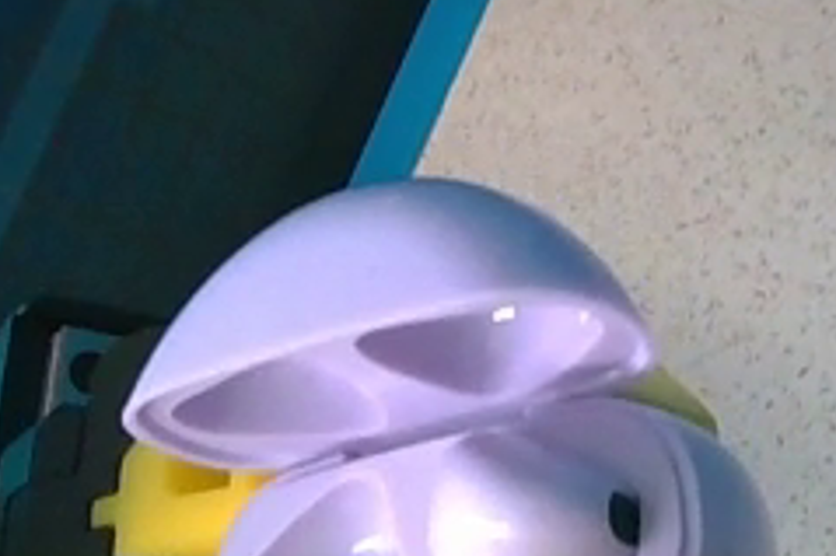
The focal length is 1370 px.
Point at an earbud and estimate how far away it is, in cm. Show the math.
Pixel: (522, 505)
Endpoints: (428, 521), (632, 489)
Size in the image = √((632 - 428)² + (521 - 489)²) = 206 px
Physical size ≈ 1.6 cm
Depth = focal length × physical size / size in the image = 1370 × 1.6 / 206 = 10.6 cm
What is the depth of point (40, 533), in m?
0.152
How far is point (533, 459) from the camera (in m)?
0.104
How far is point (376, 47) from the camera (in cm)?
83.3
